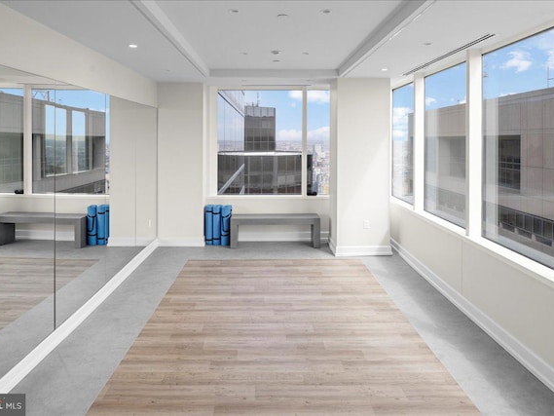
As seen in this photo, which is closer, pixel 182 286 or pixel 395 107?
pixel 182 286

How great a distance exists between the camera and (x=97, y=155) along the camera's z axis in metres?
5.13

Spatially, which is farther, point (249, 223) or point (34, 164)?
point (249, 223)

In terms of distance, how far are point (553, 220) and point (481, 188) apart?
1267 mm

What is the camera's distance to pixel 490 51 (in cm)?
479

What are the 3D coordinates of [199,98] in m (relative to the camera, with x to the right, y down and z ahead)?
(-1.15, -1.61, 7.65)

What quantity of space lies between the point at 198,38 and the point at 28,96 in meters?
2.07

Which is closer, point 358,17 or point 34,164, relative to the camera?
point 34,164

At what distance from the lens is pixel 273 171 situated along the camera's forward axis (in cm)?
859

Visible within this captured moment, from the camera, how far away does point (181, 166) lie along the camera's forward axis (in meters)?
7.71

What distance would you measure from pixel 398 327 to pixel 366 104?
12.0 ft

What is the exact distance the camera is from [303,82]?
7580 mm

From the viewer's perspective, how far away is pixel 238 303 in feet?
16.7

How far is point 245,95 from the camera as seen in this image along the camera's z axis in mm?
8587

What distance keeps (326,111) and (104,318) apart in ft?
17.2

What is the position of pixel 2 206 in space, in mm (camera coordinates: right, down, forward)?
(-1704, -12, 3197)

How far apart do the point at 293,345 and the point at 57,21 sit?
2999mm

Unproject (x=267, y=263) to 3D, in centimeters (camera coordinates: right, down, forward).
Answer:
(-13, 73, 681)

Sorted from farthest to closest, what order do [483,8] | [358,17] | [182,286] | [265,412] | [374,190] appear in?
[374,190], [182,286], [358,17], [483,8], [265,412]

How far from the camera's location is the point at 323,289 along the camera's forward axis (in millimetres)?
5605

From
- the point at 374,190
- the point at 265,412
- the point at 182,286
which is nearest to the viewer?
the point at 265,412

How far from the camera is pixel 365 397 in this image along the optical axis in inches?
125

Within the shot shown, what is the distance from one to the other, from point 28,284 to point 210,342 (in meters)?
1.39
